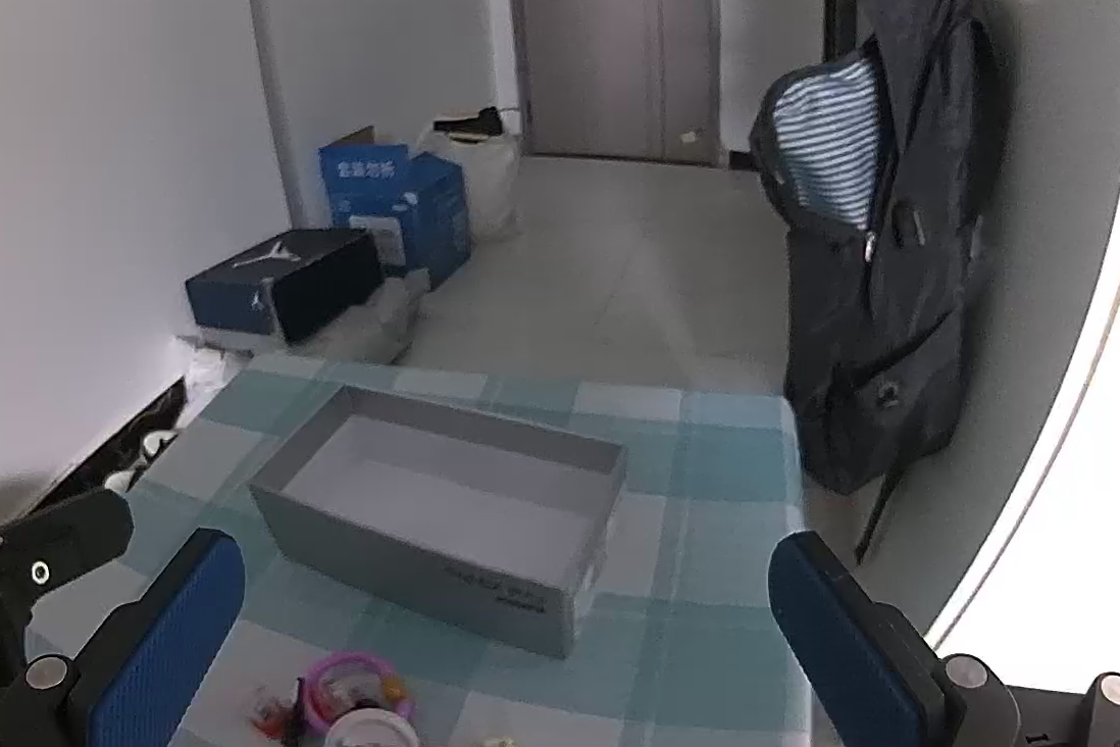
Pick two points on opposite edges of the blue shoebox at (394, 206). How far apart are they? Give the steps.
Physical span ≈ 42.4 cm
Edges: (322, 176), (470, 239)
Span in pixels = √((470 − 322)² + (239 − 176)²) = 161 px
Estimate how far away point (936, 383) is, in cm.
43.0
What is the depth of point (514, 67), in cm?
243.3
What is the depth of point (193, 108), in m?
1.099
